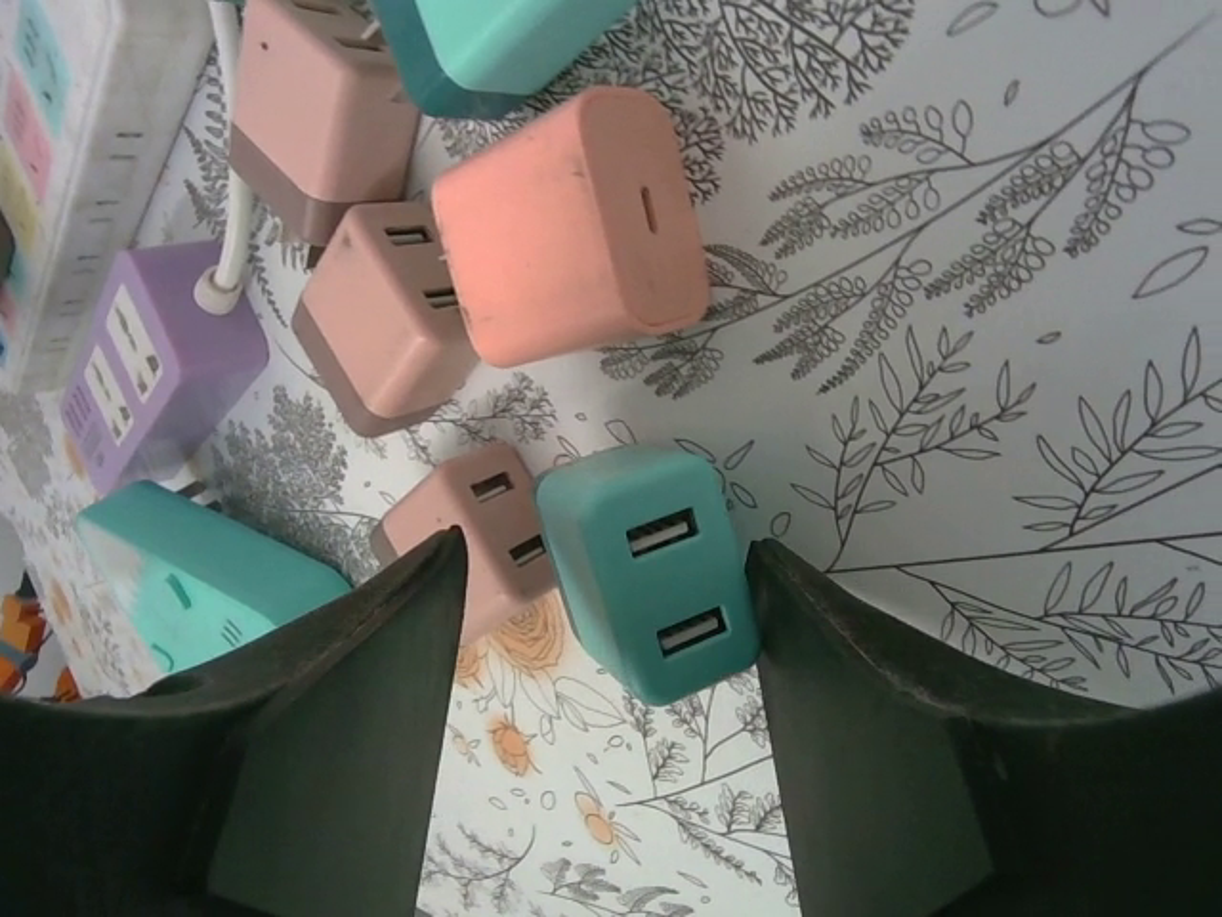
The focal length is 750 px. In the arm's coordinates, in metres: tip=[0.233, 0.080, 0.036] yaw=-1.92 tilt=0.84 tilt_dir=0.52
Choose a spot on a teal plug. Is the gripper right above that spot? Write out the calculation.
Teal plug: at (650, 575)
Going straight down, the gripper lands at: (606, 552)
Gap right in the picture ≈ 0.017 m
Gap up in the picture ≈ 0.005 m, after correcting for the viewing angle (in raw pixels, the point is below the landing spot)
Picture right, in the arm's axes = (cos(yaw), sin(yaw)) = (cos(-1.92), sin(-1.92)) = (-0.342, -0.940)
Picture up, in the arm's axes = (-sin(yaw), cos(yaw)) = (0.940, -0.342)
Move = gap right × picture right + gap up × picture up = 0.017 × (-0.342, -0.940) + 0.005 × (0.940, -0.342) = (-0.001, -0.018) m
Target = tip + move = (0.233, 0.080) + (-0.001, -0.018) = (0.232, 0.062) m
Length of the move = √((-0.001)² + (-0.018)²) = 0.018 m
Lined up (within 0.02 m)? 0.018 < 0.02, so yes
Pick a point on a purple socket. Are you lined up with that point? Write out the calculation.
Purple socket: at (144, 365)
Going straight down, the gripper lands at: (606, 552)
Gap right in the picture ≈ -0.206 m
Gap up in the picture ≈ 0.006 m
Picture right, in the arm's axes = (cos(yaw), sin(yaw)) = (cos(-1.92), sin(-1.92)) = (-0.342, -0.940)
Picture up, in the arm's axes = (-sin(yaw), cos(yaw)) = (0.940, -0.342)
Move = gap right × picture right + gap up × picture up = -0.206 × (-0.342, -0.940) + 0.006 × (0.940, -0.342) = (0.076, 0.192) m
Target = tip + move = (0.233, 0.080) + (0.076, 0.192) = (0.309, 0.272) m
Length of the move = √(0.076² + 0.192²) = 0.206 m
Lined up (within 0.02 m)? 0.206 ≥ 0.02, so no
